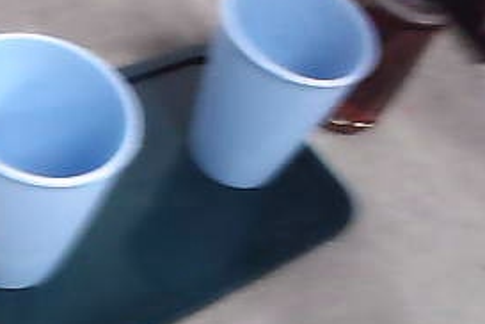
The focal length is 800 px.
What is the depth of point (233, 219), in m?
0.477
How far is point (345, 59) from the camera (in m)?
0.439
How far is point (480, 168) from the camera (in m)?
0.570
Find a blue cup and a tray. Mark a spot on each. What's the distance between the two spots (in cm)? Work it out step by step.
Blue cup: at (43, 123), depth ≈ 39.1 cm
Tray: at (176, 239), depth ≈ 45.7 cm
Difference across the image ≈ 8.7 cm
Depth difference = 45.7 - 39.1 = 6.6 cm
Total distance = √(difference across the image² + depth difference²) = √(8.7² + 6.6²) = 10.9 cm
